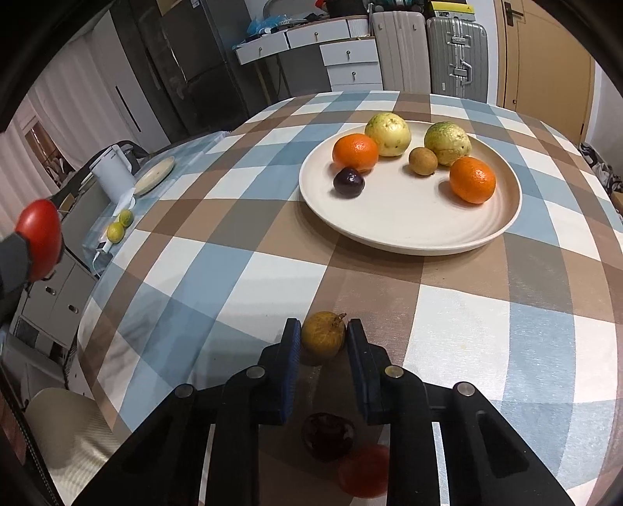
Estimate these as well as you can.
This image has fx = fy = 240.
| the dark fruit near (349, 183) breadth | 27 mm |
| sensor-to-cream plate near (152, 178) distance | 671 mm |
